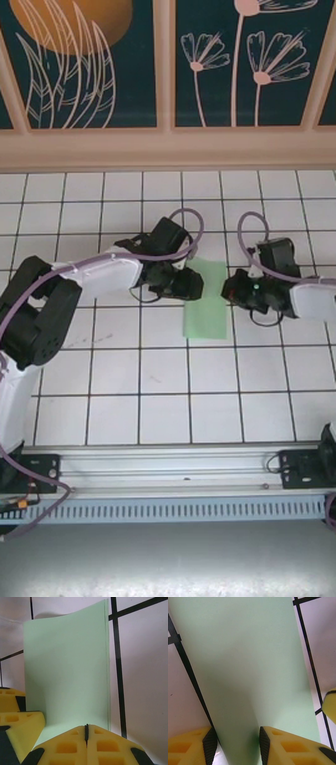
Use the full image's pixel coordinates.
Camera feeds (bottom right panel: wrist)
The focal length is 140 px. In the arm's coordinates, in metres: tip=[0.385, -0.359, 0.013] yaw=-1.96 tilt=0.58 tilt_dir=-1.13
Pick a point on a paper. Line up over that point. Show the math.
Paper: pixel (242, 667)
Spot straight below the gripper: (235, 731)
Offset right in the picture: about 0.005 m
Offset up in the picture: about 0.044 m
Picture right, in the arm's axes = (cos(yaw), sin(yaw)) = (cos(-1.96), sin(-1.96)) = (-0.379, -0.925)
Picture up, in the arm's axes = (-sin(yaw), cos(yaw)) = (0.925, -0.379)
Move = offset right * picture right + offset up * picture up = 0.005 * (-0.379, -0.925) + 0.044 * (0.925, -0.379) = (0.039, -0.021) m
Target = tip + move = (0.385, -0.359) + (0.039, -0.021) = (0.424, -0.380) m
Distance to move = sqrt(0.039^2 + (-0.021)^2) = 0.044 m
Lined up before moving (within 0.02 m)? 0.044 >= 0.02, so no
